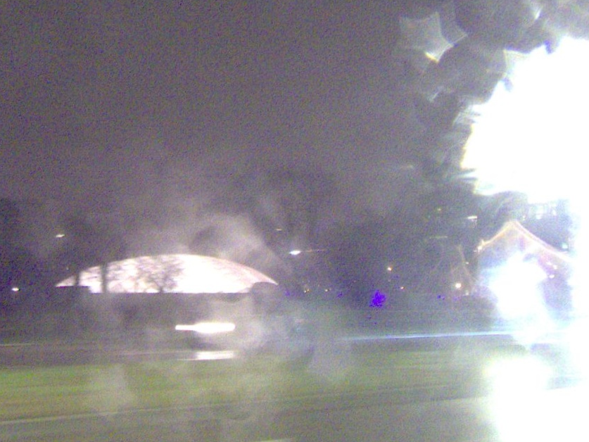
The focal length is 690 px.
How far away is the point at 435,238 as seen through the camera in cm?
3716

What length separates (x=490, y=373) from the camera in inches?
446

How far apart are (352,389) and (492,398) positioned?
240 centimetres

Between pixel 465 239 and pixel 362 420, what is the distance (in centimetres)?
2938

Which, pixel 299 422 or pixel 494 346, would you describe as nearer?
pixel 299 422

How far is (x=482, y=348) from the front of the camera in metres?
16.0

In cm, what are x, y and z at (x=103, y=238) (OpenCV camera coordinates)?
(-664, 56, 2349)

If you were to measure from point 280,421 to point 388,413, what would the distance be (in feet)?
4.50

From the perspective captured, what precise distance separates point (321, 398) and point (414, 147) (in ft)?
92.7

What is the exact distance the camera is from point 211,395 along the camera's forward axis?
8.07 metres

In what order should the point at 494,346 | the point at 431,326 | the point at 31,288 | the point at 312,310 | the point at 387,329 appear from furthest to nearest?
the point at 31,288
the point at 431,326
the point at 387,329
the point at 312,310
the point at 494,346

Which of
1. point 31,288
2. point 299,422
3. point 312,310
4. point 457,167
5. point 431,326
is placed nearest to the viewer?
point 299,422

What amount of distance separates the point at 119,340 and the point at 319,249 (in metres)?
10.3

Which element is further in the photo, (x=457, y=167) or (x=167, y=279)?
(x=167, y=279)

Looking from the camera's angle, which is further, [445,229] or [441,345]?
[445,229]

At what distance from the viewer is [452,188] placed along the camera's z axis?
37.1 metres

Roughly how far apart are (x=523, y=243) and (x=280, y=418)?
104 feet

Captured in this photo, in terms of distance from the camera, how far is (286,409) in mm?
8284

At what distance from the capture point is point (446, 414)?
27.9 ft

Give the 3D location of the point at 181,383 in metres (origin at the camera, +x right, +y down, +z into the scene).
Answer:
(-1.44, 2.02, 8.73)

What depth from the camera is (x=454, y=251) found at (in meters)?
36.0

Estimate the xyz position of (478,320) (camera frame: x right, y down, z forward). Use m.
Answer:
(9.82, 5.28, 39.55)

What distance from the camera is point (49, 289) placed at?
67.3 meters
